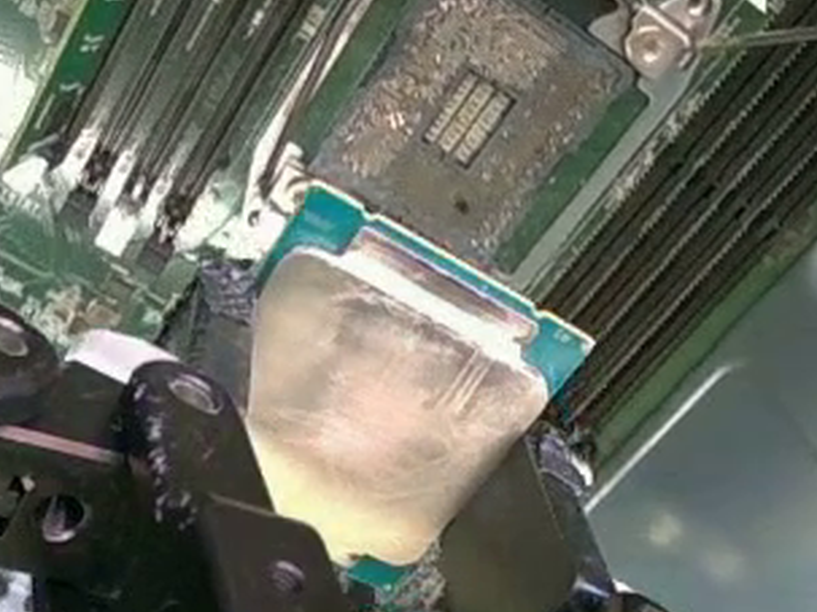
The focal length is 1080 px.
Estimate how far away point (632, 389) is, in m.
0.284
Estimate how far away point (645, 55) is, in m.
0.233
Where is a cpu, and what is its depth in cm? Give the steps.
Location: (400, 381)
Edges: (251, 317), (491, 467)
Apparent span = √((491 − 251)² + (467 − 317)²) = 283 px
Physical span ≈ 4.1 cm
Depth = focal length × physical span ÷ apparent span = 1080 × 4.1 ÷ 283 = 15.6 cm
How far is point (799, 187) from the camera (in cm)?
25.1
